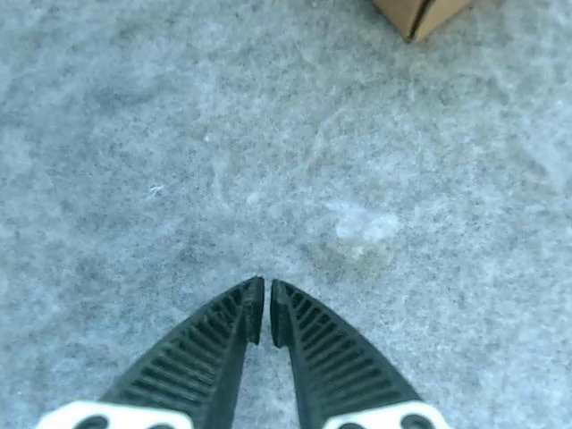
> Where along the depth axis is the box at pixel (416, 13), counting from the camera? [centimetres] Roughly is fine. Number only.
13
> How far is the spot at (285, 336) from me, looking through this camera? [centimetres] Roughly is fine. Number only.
11
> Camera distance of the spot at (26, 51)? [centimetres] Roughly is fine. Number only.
16
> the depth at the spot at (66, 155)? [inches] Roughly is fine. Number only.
6
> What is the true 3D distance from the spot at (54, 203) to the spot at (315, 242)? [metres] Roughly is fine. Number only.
0.10
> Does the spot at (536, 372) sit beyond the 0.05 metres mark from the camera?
yes
